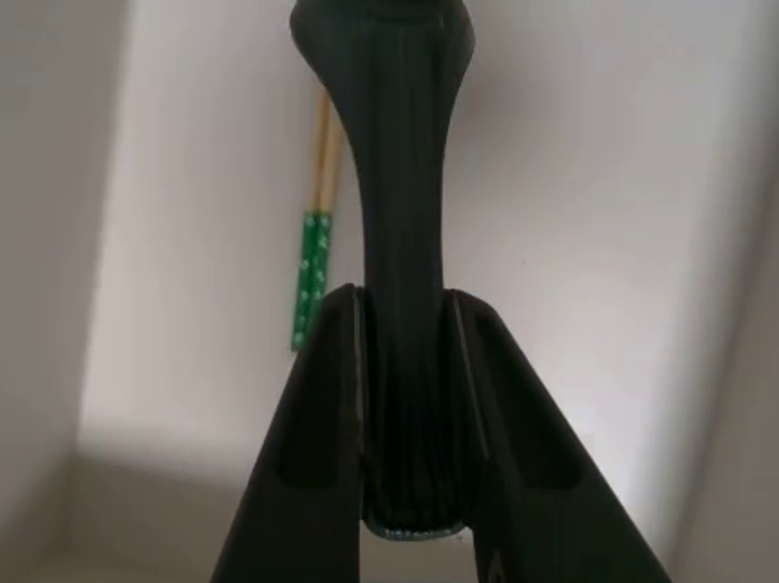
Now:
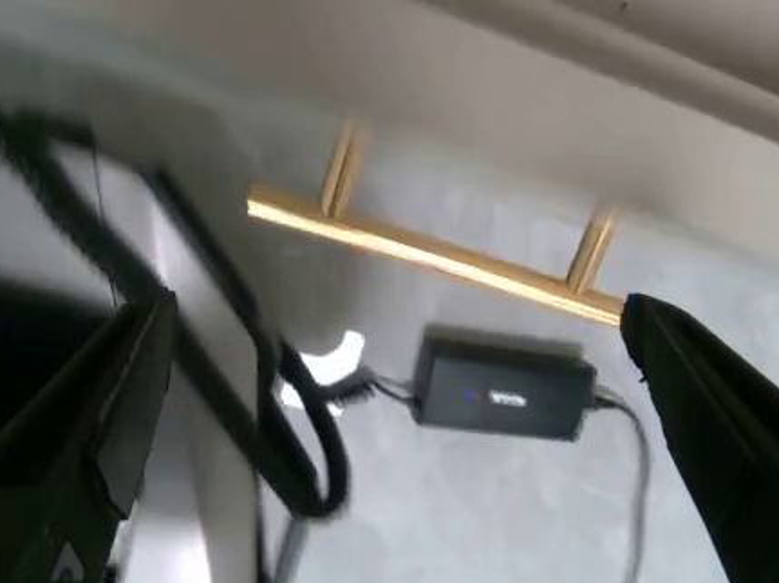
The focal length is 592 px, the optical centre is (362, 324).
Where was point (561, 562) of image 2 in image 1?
out of view
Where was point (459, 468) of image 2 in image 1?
out of view
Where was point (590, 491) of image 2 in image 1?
out of view
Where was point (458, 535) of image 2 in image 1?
out of view
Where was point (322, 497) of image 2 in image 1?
out of view
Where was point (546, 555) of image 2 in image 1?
out of view
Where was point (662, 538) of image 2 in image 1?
out of view
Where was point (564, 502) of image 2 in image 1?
out of view
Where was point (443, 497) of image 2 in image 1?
out of view
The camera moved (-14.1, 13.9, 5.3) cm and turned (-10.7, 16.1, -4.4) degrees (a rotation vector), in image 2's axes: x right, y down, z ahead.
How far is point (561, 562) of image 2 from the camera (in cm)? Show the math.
Match in image 1: out of view, so can't triangulate
Estimated depth ≈ 94.1 cm
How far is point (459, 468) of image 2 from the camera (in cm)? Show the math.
Match in image 1: out of view, so can't triangulate
Estimated depth ≈ 85.7 cm
